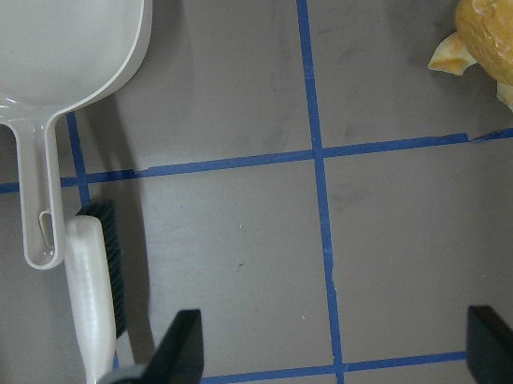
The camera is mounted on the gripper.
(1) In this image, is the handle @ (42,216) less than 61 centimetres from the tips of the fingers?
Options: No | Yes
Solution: Yes
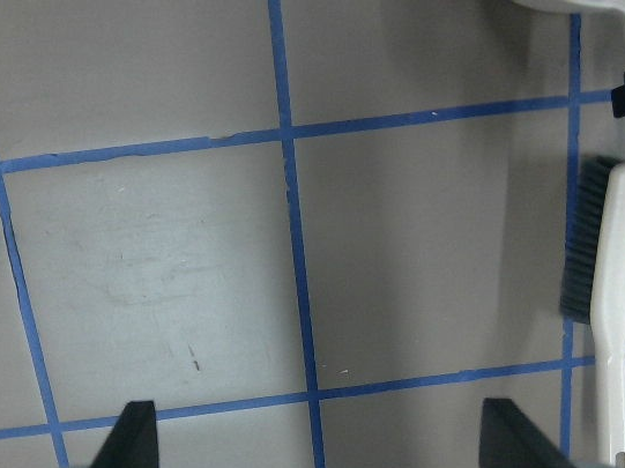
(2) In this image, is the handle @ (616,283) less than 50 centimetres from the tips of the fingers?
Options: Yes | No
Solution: Yes
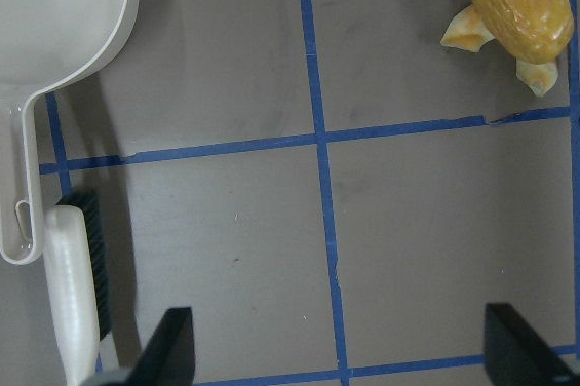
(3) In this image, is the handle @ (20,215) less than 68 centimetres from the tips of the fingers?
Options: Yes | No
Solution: Yes
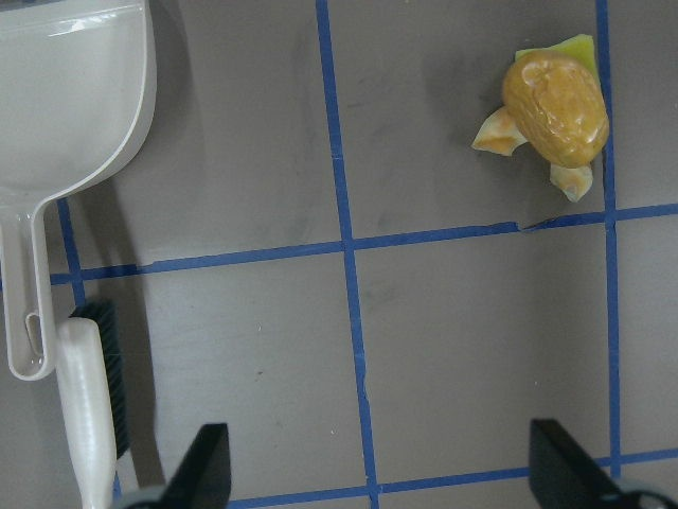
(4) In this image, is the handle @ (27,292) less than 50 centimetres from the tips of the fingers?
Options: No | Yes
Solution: Yes
